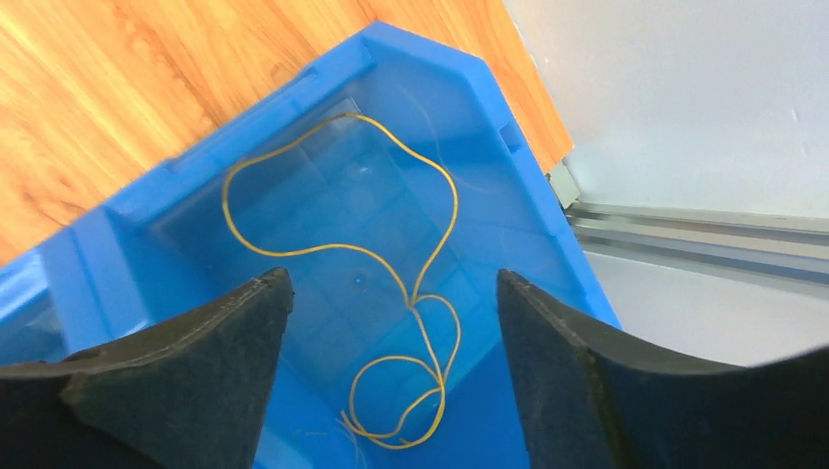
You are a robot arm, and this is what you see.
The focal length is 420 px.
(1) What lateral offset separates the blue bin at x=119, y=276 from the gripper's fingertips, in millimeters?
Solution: 87 mm left
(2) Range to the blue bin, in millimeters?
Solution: 133 mm
